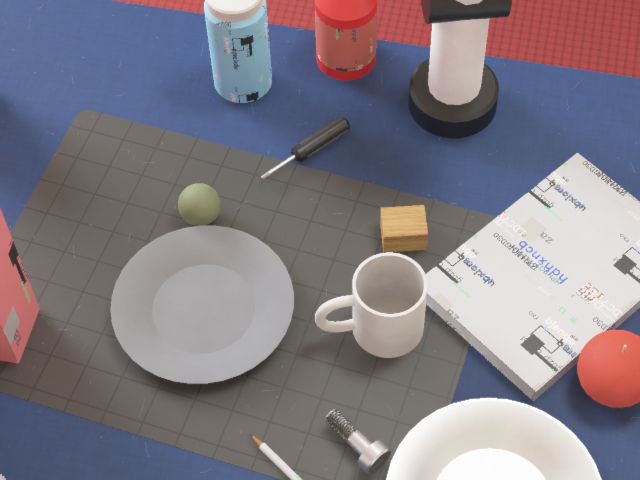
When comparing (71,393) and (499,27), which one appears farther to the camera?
(499,27)

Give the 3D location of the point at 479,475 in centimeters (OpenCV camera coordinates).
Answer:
(14.2, 20.9, 117.0)

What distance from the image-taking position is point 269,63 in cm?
139.1

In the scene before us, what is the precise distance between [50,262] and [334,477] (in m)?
0.364

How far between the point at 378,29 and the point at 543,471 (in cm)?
153.7

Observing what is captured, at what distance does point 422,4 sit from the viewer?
1.275 m

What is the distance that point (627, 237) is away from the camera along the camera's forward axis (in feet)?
4.215

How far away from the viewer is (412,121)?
139.6 centimetres

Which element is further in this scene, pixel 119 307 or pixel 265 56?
pixel 265 56

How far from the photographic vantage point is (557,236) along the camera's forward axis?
4.223 ft

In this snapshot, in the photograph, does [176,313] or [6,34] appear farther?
[6,34]

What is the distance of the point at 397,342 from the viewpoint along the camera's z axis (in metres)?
1.217

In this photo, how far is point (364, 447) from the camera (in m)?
1.167

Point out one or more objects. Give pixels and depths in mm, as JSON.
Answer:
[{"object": "plate", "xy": [202, 304], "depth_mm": 1272}, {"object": "mug", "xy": [386, 294], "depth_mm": 1270}]

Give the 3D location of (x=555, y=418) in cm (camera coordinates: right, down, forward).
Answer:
(21.5, 16.3, 120.4)

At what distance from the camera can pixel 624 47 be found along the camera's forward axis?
2536 millimetres

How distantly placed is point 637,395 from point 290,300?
0.333 meters

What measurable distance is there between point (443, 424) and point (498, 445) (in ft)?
0.174
